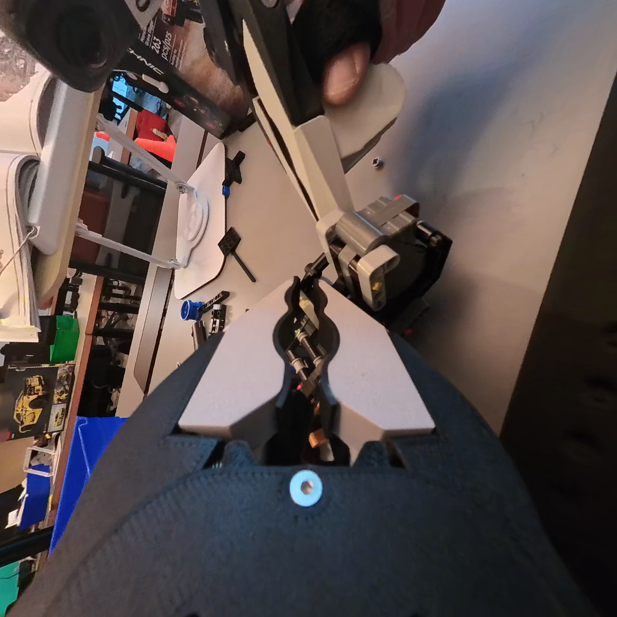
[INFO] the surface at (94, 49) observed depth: 5 inches
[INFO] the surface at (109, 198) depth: 46 inches
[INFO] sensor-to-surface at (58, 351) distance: 61 inches
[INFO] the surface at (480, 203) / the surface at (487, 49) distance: 4 inches
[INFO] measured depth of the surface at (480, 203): 6 inches
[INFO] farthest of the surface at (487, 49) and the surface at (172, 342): The surface at (172, 342)
